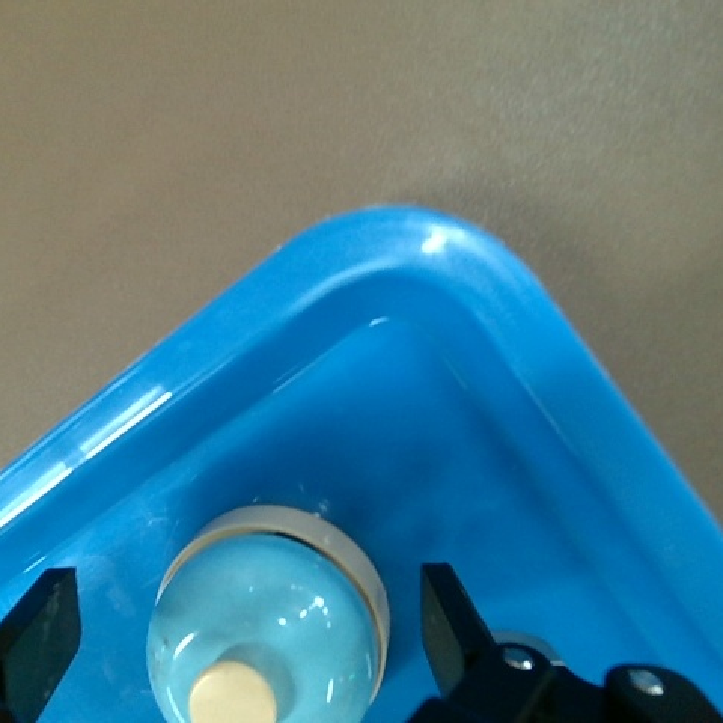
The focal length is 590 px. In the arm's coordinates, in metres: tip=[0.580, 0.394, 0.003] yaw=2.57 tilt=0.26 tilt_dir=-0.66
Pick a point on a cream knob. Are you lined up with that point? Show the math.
Cream knob: pixel (232, 695)
Going straight down, the gripper lands at: (249, 576)
Offset right in the image ≈ 0.007 m (measured parallel to the ground, though from here the point appears left of the landing spot)
Offset up in the image ≈ -0.010 m
Image right, in the arm's axes = (cos(yaw), sin(yaw)) = (cos(2.57), sin(2.57)) = (-0.841, 0.541)
Image up, in the arm's axes = (-sin(yaw), cos(yaw)) = (-0.541, -0.841)
Move = offset right × image right + offset up × image up = 0.007 × (-0.841, 0.541) + (-0.010) × (-0.541, -0.841) = (0.000, 0.012) m
Goal = tip + move = (0.580, 0.394) + (0.000, 0.012) = (0.580, 0.406) m
Length of the move = √(0.000² + 0.012²) = 0.012 m
Lined up (within 0.02 m)? 0.012 < 0.02, so yes
